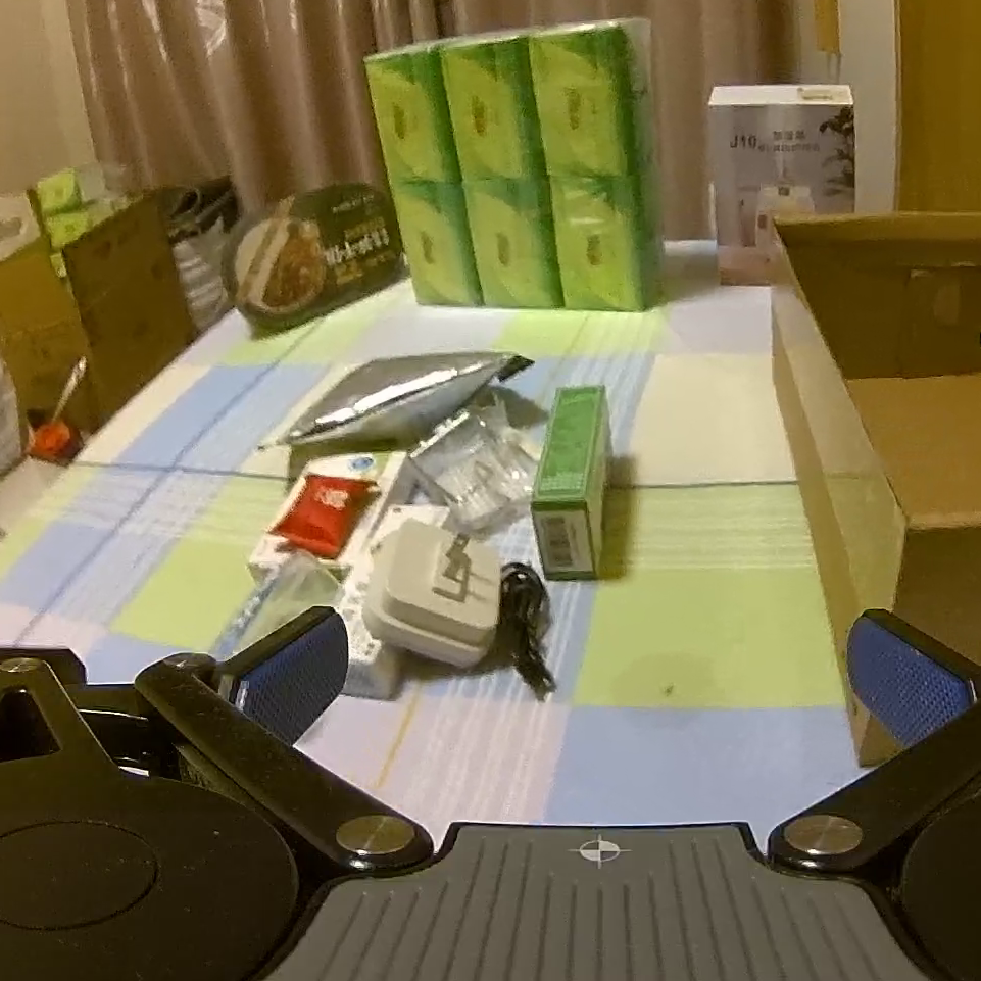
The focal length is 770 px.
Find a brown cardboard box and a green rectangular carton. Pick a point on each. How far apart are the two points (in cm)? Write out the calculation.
Brown cardboard box: at (971, 529), depth ≈ 21.5 cm
Green rectangular carton: at (591, 72), depth ≈ 58.1 cm
Difference in the image plane ≈ 34.6 cm
Depth difference = 58.1 − 21.5 = 36.6 cm
Total distance = √(difference in the image plane² + depth difference²) = √(34.6² + 36.6²) = 50.4 cm
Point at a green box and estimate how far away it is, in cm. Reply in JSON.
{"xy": [569, 492], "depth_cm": 38.2}
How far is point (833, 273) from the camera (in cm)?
50.7
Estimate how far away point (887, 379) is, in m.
0.546
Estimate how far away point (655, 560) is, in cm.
41.5
